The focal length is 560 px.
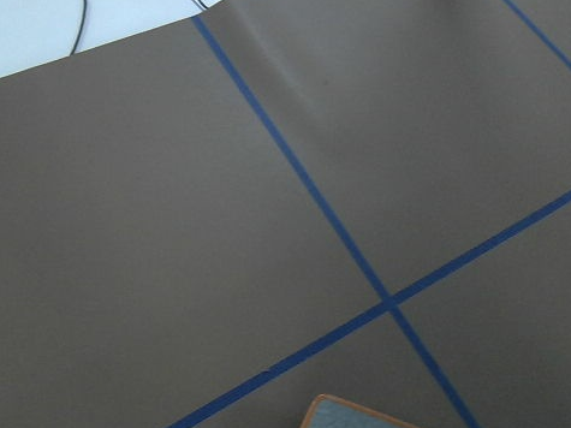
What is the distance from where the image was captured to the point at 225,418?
46.1 centimetres

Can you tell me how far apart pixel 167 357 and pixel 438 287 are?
277 millimetres

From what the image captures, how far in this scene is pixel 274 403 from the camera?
0.477 m

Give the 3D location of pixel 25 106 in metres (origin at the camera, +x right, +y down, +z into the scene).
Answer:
(-0.262, -0.109, 0.550)

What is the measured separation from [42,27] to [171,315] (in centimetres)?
47.1

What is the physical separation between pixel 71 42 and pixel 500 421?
669 millimetres

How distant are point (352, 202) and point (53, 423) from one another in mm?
351

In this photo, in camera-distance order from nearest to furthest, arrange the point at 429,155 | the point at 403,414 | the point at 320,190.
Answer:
1. the point at 403,414
2. the point at 320,190
3. the point at 429,155

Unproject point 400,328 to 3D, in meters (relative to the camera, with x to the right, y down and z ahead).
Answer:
(0.110, 0.110, 0.539)

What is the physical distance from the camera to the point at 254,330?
0.502 metres

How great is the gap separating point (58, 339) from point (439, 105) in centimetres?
50.2

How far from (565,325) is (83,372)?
18.62 inches

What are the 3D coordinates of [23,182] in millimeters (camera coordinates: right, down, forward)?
(-247, -30, 512)

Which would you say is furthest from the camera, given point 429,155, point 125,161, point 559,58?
point 559,58

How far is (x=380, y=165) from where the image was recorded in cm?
62.5

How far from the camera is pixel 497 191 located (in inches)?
25.52

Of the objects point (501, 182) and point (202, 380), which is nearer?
point (202, 380)

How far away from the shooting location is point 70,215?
50.8 centimetres

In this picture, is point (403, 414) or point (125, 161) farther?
point (125, 161)

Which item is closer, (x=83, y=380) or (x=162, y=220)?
(x=83, y=380)

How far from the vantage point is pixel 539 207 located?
2.137 feet

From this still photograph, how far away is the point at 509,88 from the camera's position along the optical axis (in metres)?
0.732

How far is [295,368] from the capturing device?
1.626 ft
